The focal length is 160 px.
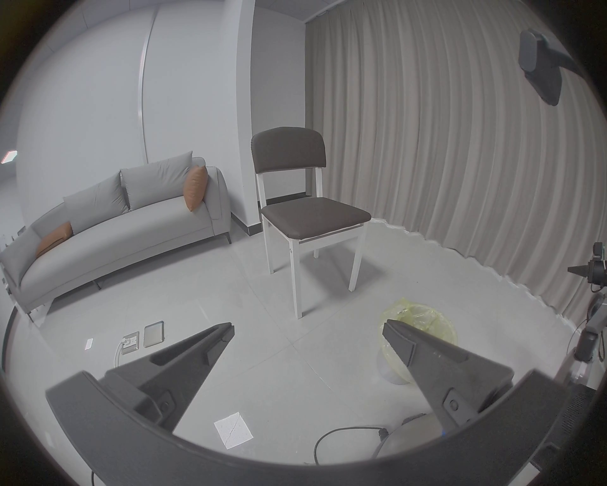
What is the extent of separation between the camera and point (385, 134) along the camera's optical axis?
1.307 m

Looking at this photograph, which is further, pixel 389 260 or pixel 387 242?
pixel 387 242

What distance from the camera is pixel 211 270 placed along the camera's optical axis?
3.353ft

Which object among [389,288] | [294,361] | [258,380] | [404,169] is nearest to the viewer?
[258,380]

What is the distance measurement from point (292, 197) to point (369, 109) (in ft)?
5.155

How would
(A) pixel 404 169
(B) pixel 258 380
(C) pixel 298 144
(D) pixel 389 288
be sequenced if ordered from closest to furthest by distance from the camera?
(B) pixel 258 380 < (C) pixel 298 144 < (D) pixel 389 288 < (A) pixel 404 169

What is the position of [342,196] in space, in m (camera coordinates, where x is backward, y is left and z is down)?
(-1.964, -0.497, -0.595)

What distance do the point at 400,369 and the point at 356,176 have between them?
6.112 feet

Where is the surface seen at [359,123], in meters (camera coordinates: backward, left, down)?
(-1.488, -0.621, -1.319)

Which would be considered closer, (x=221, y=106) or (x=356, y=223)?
(x=356, y=223)

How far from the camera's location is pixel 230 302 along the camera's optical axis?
0.796m

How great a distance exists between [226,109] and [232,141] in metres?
0.307

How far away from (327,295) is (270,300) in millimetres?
302

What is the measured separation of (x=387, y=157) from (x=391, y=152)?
0.066 m

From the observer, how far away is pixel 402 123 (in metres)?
1.142

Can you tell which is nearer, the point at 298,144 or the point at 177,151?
the point at 298,144

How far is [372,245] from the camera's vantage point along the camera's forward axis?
50.10 inches

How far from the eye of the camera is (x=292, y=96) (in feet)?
5.721

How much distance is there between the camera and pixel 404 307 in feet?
1.506

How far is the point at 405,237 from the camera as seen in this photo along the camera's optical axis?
1387 mm

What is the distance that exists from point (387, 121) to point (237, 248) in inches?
71.78

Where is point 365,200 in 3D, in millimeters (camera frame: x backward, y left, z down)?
(-1776, -724, -501)

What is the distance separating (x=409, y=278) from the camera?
91.1 centimetres
